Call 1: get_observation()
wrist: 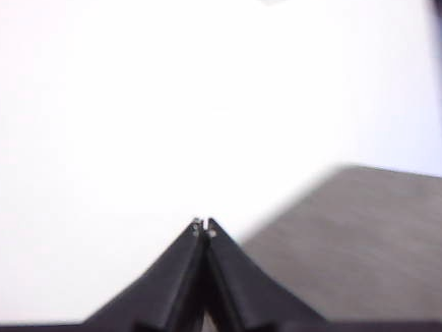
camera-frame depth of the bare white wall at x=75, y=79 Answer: roughly 0.761 m
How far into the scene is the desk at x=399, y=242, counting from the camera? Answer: roughly 0.892 m
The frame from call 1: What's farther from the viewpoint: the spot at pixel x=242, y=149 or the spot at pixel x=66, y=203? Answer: the spot at pixel x=242, y=149
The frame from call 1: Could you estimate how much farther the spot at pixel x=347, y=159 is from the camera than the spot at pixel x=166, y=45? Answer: roughly 0.412 m
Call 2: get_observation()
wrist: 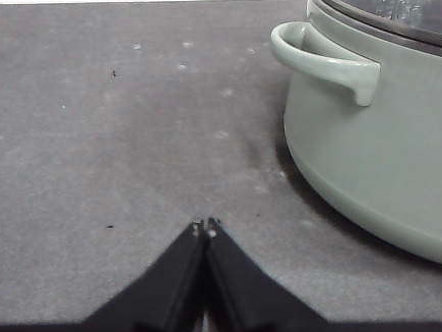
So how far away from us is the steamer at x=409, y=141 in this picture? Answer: roughly 0.240 m
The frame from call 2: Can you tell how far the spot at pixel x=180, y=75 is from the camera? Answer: roughly 0.502 m
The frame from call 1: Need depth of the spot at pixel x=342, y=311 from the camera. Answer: roughly 0.772 m
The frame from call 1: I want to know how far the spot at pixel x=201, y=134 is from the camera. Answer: roughly 0.948 m
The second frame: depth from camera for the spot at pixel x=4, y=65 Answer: roughly 0.508 m
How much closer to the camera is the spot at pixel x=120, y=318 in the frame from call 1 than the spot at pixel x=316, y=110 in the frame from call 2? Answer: 0.200 m
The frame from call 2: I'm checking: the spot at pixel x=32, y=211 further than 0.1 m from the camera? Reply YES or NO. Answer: YES
